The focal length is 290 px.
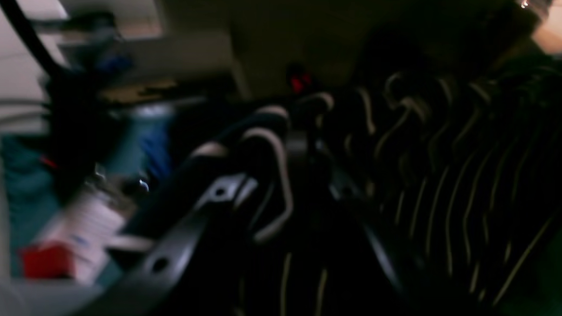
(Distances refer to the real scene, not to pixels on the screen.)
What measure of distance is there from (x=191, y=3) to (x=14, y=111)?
0.263m

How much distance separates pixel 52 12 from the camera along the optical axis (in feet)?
1.589

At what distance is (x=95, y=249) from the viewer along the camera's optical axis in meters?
0.319

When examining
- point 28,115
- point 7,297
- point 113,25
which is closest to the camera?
point 7,297

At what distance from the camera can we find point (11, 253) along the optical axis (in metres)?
0.310

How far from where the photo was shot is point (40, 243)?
1.036 feet

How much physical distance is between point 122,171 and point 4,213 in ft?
0.416

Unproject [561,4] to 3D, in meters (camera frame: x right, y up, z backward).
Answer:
(0.667, 0.366, -0.680)

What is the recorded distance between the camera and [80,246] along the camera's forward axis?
1.047 ft

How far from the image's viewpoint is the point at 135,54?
40.5 centimetres

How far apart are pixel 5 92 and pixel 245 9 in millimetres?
332

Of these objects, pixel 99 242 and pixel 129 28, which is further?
pixel 129 28

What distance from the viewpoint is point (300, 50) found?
449 mm

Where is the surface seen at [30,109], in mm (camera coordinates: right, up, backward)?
(-321, 61, -388)

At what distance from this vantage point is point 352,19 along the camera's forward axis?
41.8 cm

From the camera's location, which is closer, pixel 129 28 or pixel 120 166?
pixel 120 166

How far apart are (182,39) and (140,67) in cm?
7.2

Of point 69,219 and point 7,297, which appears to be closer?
point 7,297

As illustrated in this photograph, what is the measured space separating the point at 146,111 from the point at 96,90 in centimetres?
5.9

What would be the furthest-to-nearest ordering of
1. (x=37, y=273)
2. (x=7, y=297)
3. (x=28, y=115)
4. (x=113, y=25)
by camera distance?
(x=113, y=25), (x=28, y=115), (x=37, y=273), (x=7, y=297)

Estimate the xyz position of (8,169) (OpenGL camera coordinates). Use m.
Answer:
(-0.315, -0.014, -0.346)

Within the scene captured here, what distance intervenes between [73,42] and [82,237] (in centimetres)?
21.9

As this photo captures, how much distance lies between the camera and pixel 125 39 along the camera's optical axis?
38.7 centimetres
